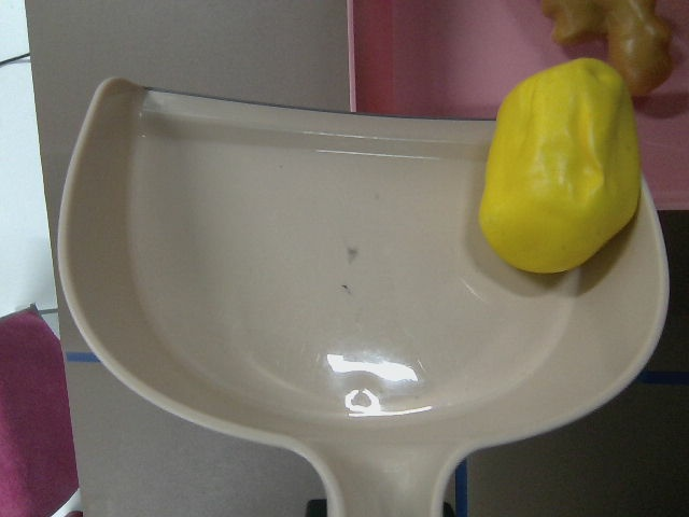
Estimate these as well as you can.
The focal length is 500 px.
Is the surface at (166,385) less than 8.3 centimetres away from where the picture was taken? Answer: no
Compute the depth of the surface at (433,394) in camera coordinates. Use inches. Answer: 7.9
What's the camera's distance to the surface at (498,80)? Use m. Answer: 0.381
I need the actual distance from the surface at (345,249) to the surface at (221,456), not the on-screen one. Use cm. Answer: 34.8
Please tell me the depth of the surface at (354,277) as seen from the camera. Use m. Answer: 0.222
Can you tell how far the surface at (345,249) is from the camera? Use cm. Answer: 22.6
